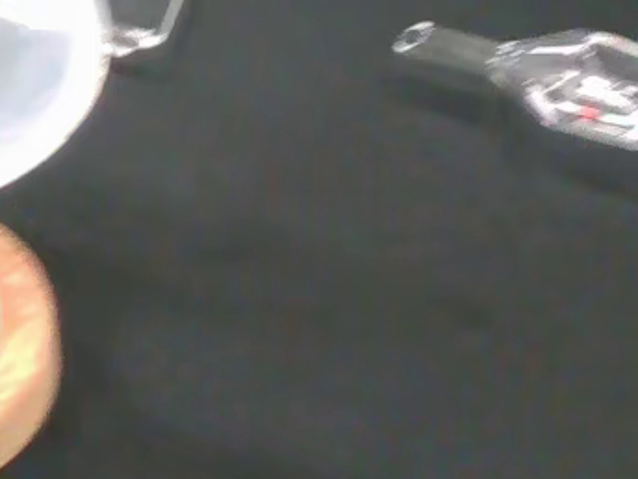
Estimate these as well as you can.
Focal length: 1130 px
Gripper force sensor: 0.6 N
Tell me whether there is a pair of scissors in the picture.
No, there isn't.
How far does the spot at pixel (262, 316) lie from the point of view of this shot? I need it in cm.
35.2 cm
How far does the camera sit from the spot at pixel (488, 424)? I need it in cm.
34.5 cm
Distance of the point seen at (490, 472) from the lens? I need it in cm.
33.6 cm
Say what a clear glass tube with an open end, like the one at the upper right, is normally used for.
Letting liquid or gas pass through.
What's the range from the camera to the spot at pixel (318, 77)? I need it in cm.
40.8 cm
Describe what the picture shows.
A dark surface with a clear glass-like piece with a narrow open tube at the upper right, a round whitish object with a clear side piece at the upper left, and a rounded orange-tan object at the left edge.
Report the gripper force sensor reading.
0.6 N
